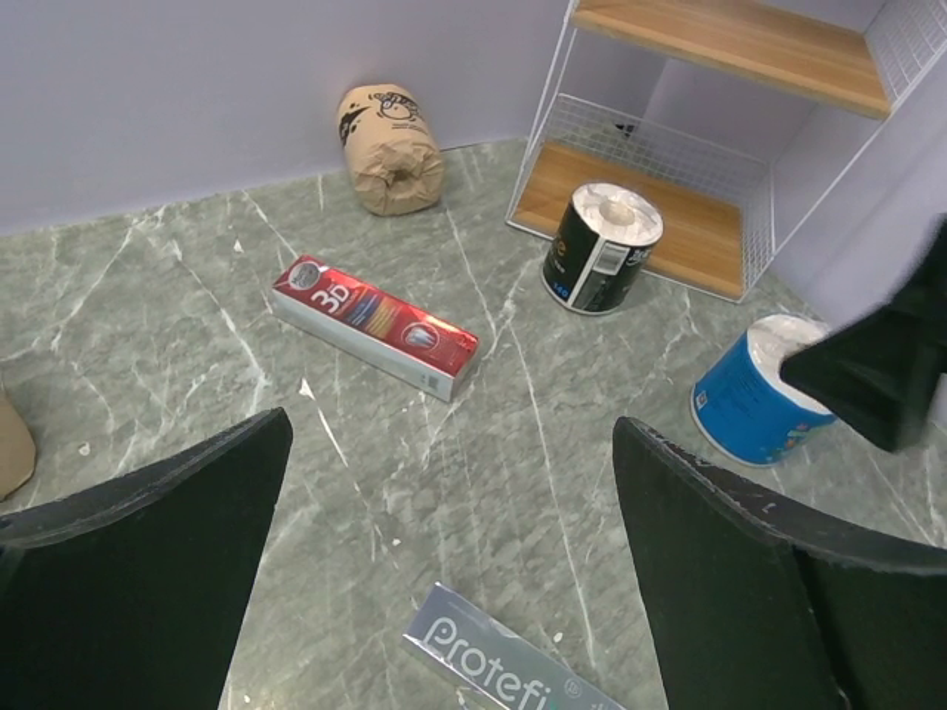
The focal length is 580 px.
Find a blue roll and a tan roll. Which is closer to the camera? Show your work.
Blue roll: at (750, 414), depth ≈ 51.1 cm
Tan roll: at (392, 156), depth ≈ 60.5 cm
Compare the depths: 51.1 < 60.5
Closer to the camera: blue roll
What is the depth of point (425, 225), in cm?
68.1
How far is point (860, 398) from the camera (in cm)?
26.9
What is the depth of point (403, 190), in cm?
65.0
